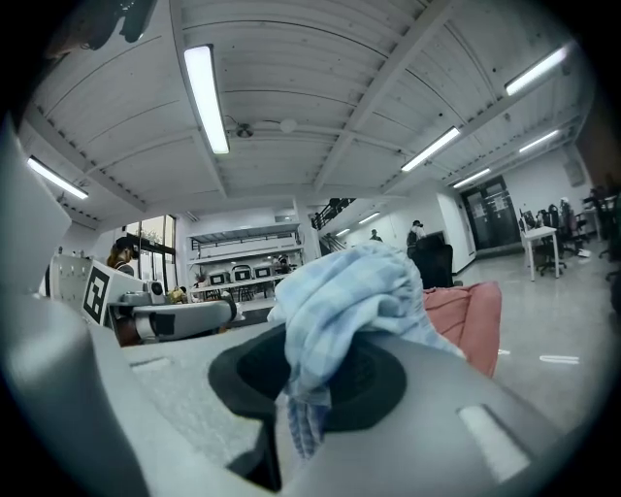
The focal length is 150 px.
distance camera to the surface at (211,314): 12 centimeters
the surface at (337,131) compared to the surface at (212,182), nearer: the surface at (337,131)
depth of the surface at (191,164): 179 centimeters
the surface at (373,178) depth value: 331 centimeters
the surface at (297,220) distance to camera: 260 centimeters
Euclidean distance the surface at (297,220) to the surface at (212,182): 186 centimeters
the surface at (265,274) observed depth: 228 centimeters
